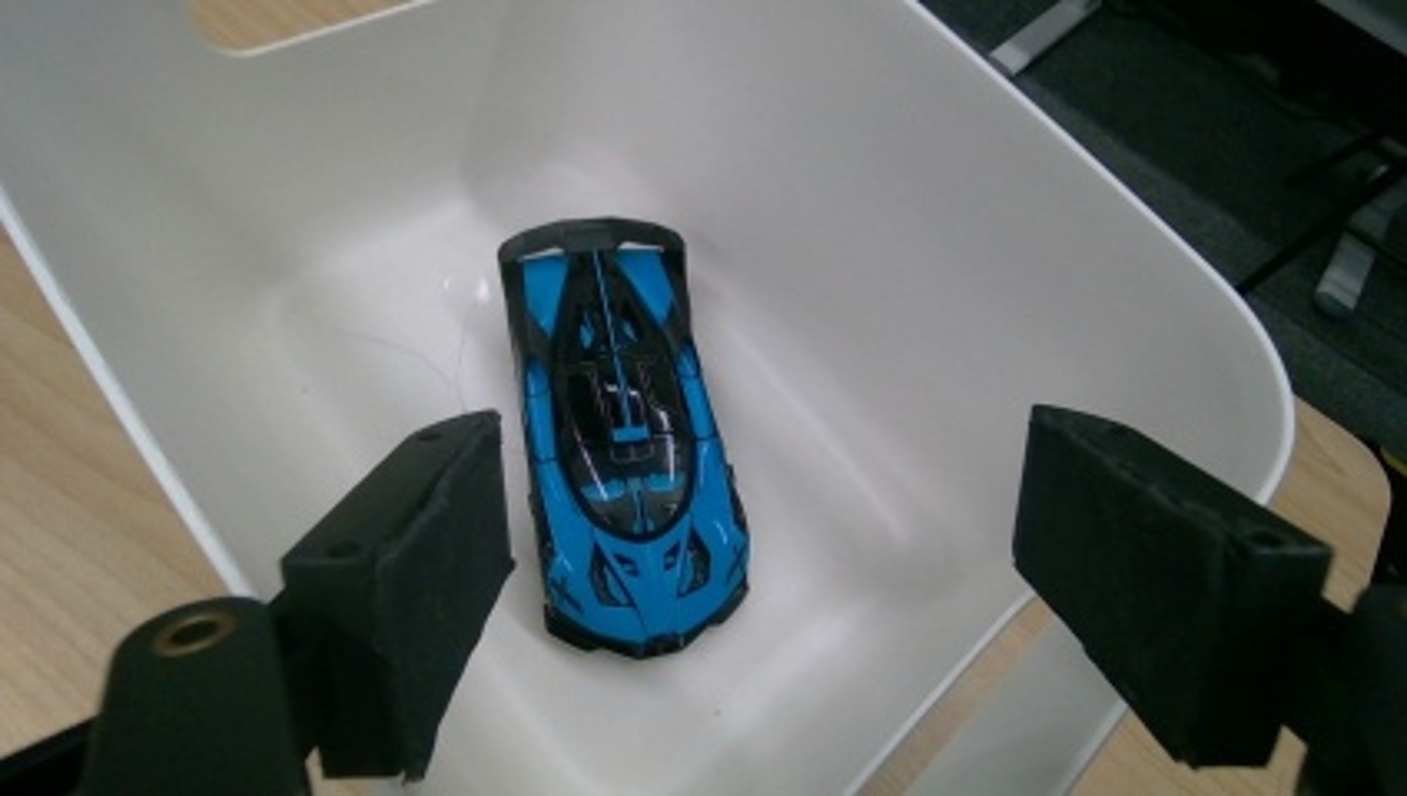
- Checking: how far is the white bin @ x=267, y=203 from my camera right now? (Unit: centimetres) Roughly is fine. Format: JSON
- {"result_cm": 25}
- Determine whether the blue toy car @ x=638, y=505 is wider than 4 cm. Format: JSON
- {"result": true}
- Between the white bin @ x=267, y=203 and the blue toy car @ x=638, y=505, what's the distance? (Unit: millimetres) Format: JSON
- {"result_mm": 169}
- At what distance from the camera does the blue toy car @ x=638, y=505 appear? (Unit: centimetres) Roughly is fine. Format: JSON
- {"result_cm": 23}
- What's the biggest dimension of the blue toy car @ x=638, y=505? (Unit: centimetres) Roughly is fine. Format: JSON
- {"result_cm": 15}
